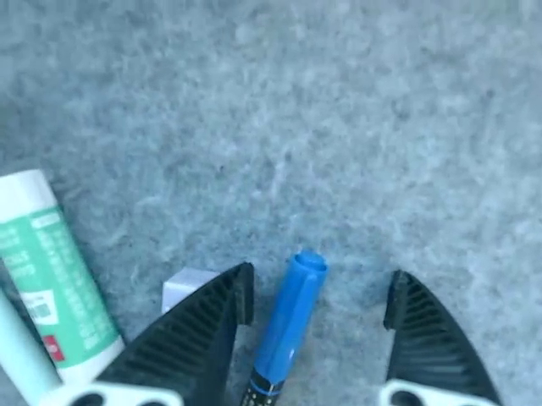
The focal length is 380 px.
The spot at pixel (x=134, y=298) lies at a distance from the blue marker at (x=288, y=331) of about 2 in.
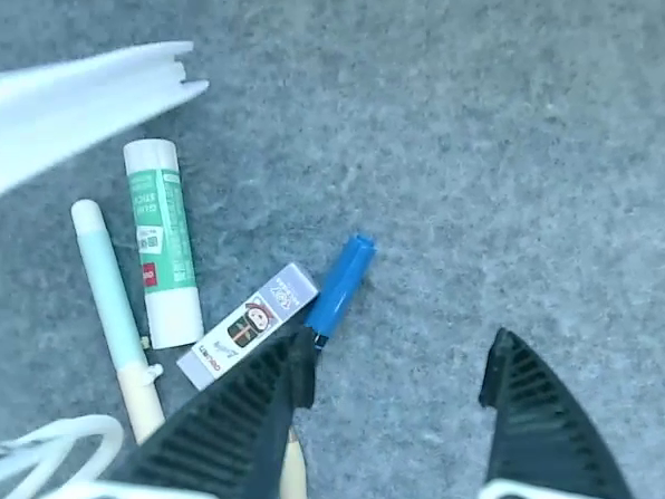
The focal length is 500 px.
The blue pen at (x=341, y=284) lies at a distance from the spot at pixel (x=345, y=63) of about 4 in.
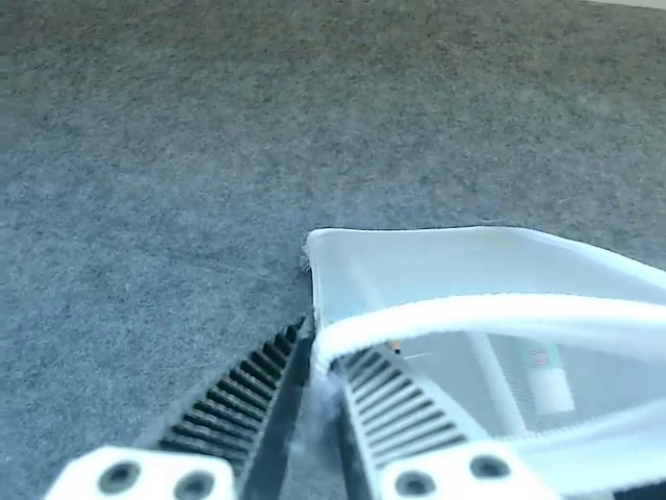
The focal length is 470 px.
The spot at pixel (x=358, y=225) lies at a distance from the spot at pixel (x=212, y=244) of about 4 in.
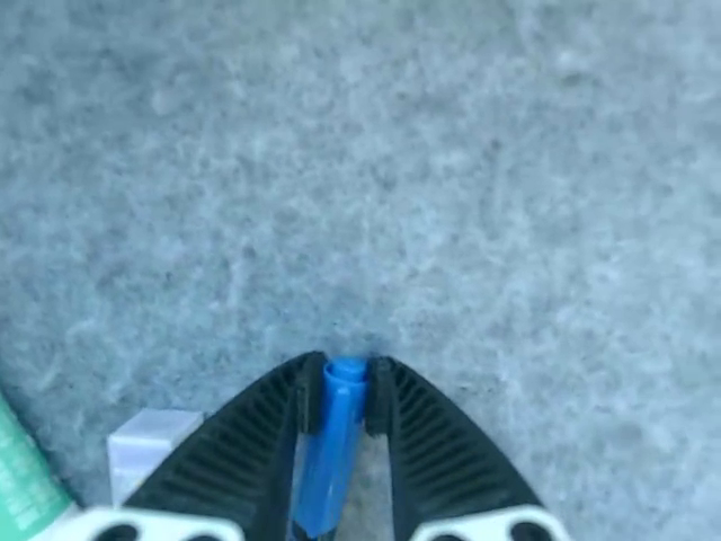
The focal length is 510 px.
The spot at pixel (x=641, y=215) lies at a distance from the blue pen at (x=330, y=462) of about 3 in.
